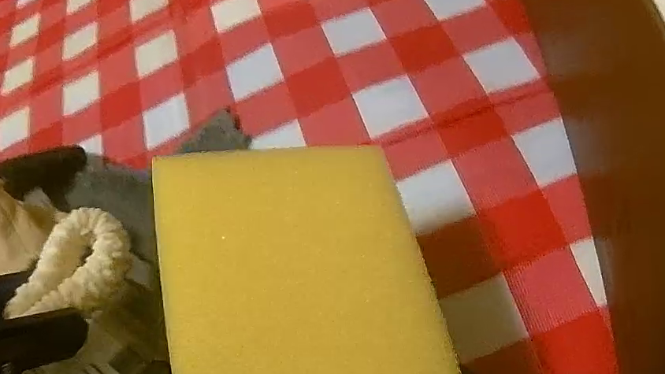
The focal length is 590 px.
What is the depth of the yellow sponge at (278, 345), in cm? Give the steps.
True size ≈ 6.0 cm
Opposite edges: (171, 361), (442, 321)
Size in pixels = √((442 − 171)² + (361 − 321)²) = 274 px
Depth = focal length × true size ÷ size in pixels = 590 × 6.0 ÷ 274 = 12.9 cm
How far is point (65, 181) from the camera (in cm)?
27.6
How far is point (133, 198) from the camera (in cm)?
26.0
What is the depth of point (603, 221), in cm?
18.1
